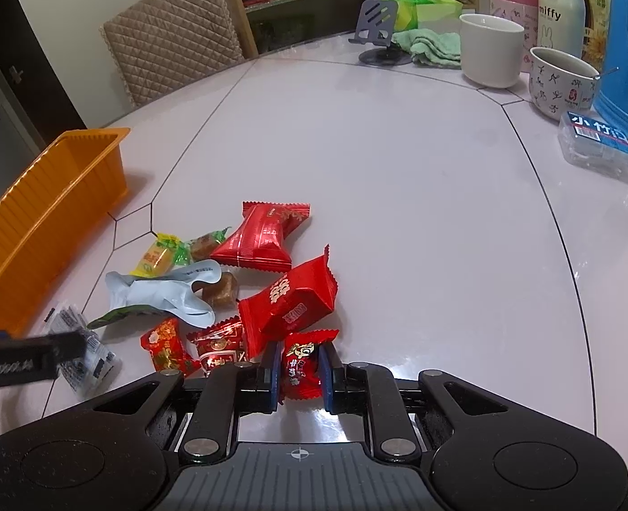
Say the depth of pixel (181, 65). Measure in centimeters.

approximately 94.3cm

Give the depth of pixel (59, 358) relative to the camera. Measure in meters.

approximately 0.151m

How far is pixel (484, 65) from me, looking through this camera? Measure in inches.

approximately 12.5in

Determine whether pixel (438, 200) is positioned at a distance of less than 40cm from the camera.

yes

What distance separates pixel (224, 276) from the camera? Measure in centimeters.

approximately 21.5cm

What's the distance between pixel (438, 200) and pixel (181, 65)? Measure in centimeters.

approximately 107.0cm

